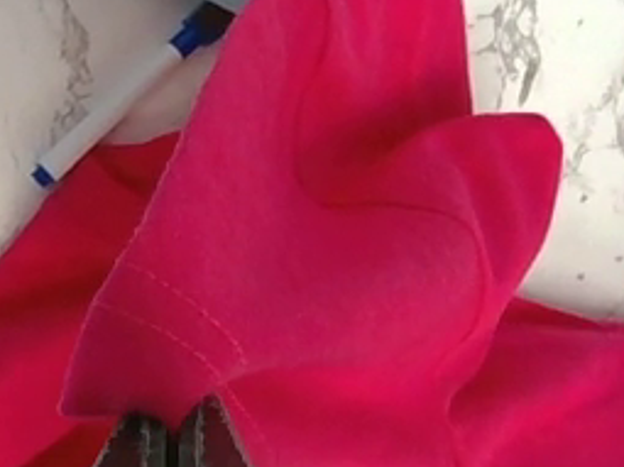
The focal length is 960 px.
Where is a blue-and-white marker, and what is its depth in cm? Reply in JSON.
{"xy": [201, 25], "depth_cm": 35.8}
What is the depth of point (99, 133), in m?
0.359
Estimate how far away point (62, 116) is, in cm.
35.6
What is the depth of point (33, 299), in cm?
35.3
